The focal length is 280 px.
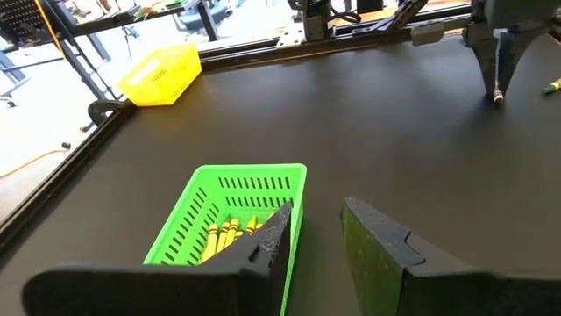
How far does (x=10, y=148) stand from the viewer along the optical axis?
263.7 cm

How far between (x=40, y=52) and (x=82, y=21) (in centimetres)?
178.1

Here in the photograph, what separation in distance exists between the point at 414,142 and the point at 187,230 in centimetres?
25.7

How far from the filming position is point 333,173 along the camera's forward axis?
0.32 metres

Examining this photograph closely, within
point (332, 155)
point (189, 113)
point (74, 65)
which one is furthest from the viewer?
point (74, 65)

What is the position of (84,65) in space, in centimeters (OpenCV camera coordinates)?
(-200.5, -96.3, 283.8)

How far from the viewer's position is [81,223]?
0.35m

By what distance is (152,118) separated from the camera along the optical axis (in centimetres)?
51.1

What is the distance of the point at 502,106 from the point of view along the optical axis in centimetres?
32.9

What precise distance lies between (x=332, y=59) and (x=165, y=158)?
0.34 metres

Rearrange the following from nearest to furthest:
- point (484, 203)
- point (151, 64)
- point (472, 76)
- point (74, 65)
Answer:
point (484, 203) → point (472, 76) → point (151, 64) → point (74, 65)

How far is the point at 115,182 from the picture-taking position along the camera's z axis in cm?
39.7

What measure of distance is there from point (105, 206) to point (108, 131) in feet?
0.66

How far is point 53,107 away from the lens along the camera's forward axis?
310.4cm

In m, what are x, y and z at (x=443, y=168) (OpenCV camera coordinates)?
(0.162, 0.007, 0.286)

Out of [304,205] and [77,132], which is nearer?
[304,205]

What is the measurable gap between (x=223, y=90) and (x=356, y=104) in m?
0.25

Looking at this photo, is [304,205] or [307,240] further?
[304,205]

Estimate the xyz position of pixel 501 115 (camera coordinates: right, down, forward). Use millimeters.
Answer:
(250, -52, 320)

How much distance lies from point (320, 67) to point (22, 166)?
287.9 centimetres

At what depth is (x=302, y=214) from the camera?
0.28 meters

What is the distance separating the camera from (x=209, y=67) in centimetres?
61.4

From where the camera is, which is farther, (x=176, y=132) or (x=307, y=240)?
(x=176, y=132)
